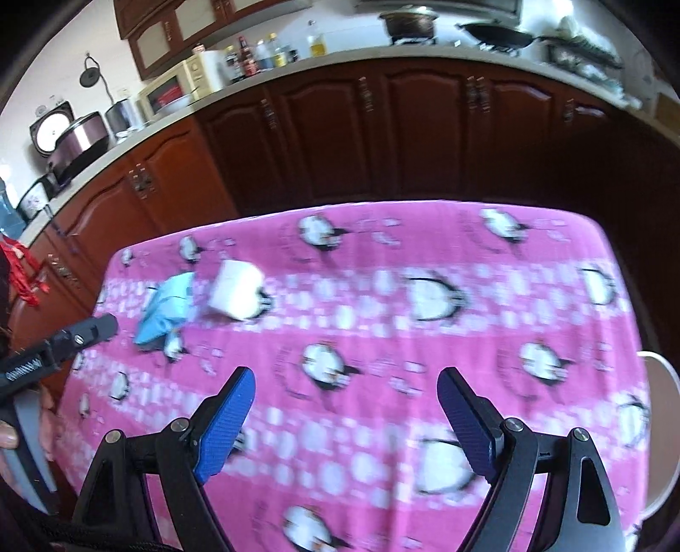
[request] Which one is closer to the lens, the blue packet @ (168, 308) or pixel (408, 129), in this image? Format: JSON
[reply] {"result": "blue packet @ (168, 308)"}
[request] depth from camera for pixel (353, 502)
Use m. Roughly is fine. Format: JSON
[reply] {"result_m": 0.15}
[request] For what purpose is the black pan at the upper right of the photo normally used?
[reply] Cooking food
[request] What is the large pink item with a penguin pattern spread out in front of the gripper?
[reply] A tablecloth
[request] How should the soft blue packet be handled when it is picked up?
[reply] Grip it gently without squeezing
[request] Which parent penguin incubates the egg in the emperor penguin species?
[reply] The male emperor penguin incubates the egg by balancing it on his feet.
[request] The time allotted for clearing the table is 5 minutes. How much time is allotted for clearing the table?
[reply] 5 minutes
